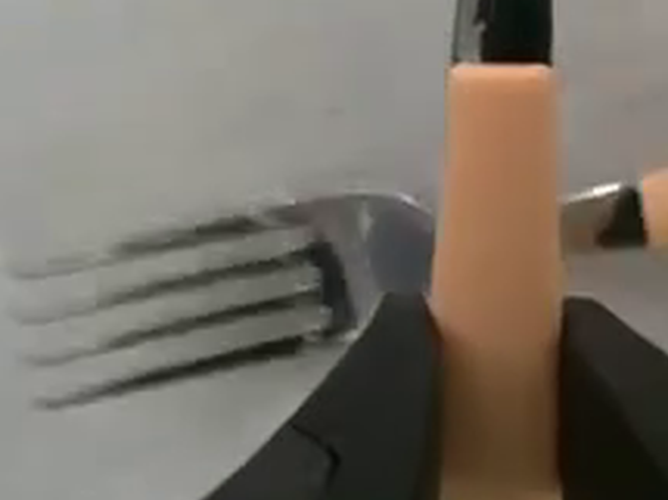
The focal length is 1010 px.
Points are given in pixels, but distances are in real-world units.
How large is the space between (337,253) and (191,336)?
2.9 cm

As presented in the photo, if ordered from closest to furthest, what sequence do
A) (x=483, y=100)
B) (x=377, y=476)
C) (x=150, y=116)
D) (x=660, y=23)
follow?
(x=377, y=476) < (x=483, y=100) < (x=660, y=23) < (x=150, y=116)

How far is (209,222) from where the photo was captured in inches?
6.34

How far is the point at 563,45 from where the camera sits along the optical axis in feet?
0.46

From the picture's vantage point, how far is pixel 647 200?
13.4 cm

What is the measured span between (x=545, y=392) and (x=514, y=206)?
18mm

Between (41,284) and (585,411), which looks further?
(41,284)

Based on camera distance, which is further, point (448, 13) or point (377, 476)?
point (448, 13)

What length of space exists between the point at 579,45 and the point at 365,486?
3.65 inches

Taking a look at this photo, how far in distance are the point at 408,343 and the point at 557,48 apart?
67 millimetres

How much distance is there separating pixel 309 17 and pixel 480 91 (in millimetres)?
63

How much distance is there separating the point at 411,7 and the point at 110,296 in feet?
0.22

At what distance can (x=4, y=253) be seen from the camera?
172 mm

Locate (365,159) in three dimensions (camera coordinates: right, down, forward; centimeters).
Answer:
(0.5, -1.4, 15.2)

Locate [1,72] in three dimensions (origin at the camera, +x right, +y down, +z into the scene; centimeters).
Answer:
(-5.4, -2.9, 16.7)

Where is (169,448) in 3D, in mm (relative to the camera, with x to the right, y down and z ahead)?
(-26, 32, 169)

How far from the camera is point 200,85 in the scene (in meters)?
0.16

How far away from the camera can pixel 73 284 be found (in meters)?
0.17

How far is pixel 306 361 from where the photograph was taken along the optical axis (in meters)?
0.16

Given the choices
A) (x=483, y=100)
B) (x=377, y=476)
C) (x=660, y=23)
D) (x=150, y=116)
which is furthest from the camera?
(x=150, y=116)

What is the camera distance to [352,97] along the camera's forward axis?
0.15 meters

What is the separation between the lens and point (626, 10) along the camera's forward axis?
13.8cm

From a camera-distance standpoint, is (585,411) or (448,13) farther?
(448,13)
